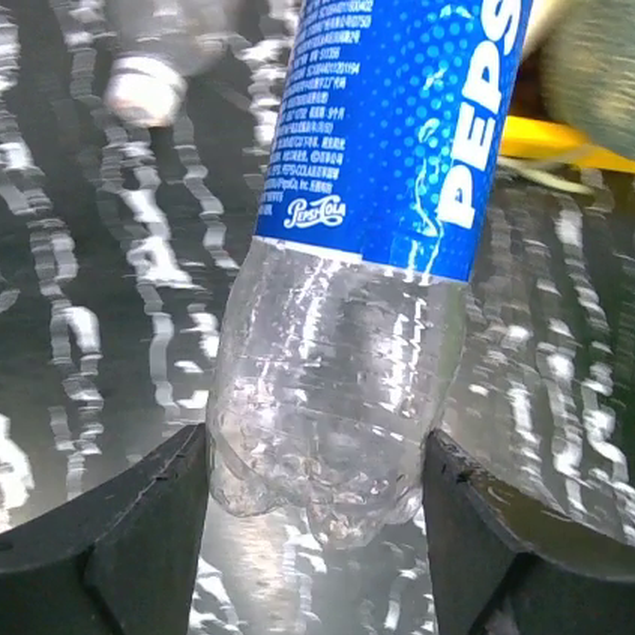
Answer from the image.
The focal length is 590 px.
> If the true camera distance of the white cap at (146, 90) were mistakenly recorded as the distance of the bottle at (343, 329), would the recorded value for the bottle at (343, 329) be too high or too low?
Too high
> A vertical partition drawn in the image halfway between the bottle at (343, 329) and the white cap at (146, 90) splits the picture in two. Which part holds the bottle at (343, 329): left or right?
Right
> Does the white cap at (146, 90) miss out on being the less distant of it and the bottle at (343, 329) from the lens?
Yes
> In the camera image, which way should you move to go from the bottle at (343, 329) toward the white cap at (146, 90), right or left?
Left
